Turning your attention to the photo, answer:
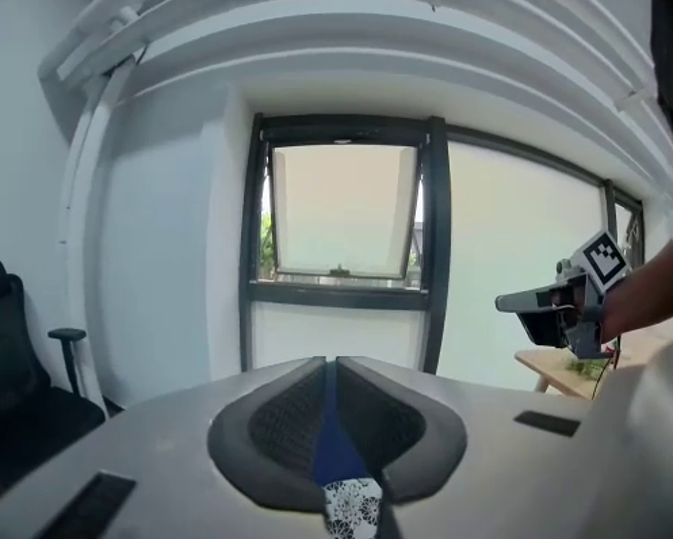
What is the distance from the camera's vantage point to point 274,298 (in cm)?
93.2

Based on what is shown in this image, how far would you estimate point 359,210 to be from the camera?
1.078 metres

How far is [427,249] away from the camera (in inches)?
35.15

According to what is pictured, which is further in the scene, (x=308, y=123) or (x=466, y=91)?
(x=308, y=123)

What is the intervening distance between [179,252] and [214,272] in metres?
0.156

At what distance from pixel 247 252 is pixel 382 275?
0.737 meters

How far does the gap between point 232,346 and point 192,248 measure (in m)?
0.473

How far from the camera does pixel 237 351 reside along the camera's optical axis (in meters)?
0.880

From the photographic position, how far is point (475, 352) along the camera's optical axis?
99.9cm

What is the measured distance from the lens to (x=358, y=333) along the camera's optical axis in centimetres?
99.0

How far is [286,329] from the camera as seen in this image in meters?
1.002

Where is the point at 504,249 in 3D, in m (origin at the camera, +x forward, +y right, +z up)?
(0.935, 0.906, 0.094)

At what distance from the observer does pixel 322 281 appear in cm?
118.3

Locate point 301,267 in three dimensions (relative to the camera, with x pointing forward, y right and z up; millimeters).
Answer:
(1168, -203, 11)

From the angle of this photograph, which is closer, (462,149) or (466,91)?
(466,91)

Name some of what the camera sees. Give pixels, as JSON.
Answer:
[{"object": "cushion", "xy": [266, 451]}]

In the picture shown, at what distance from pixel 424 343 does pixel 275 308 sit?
2.435ft
